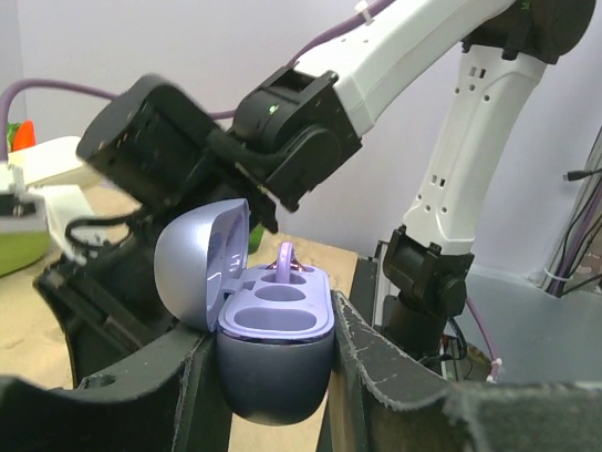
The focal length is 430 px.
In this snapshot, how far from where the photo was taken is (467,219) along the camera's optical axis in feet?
1.398

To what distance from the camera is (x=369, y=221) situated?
2.561 ft

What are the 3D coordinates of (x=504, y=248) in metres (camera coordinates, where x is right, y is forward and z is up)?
(0.354, 0.743, -0.040)

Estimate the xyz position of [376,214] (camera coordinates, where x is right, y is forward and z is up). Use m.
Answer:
(0.136, 0.773, 0.021)

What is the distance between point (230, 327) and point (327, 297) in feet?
0.100

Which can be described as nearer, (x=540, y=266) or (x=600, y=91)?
(x=600, y=91)

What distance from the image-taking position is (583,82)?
0.626 meters

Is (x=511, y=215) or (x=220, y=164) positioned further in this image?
(x=511, y=215)

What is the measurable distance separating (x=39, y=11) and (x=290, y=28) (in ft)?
1.507

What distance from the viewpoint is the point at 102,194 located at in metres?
0.786

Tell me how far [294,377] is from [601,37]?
730 millimetres

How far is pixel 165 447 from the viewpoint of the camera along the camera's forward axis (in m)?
0.069

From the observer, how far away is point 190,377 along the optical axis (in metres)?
0.083

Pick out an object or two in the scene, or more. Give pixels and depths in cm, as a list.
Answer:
- case (274,349): 8.7 cm

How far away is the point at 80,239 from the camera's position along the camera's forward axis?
29.0cm

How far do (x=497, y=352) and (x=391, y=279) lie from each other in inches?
7.52

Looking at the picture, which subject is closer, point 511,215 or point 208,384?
point 208,384

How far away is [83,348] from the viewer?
0.975 feet
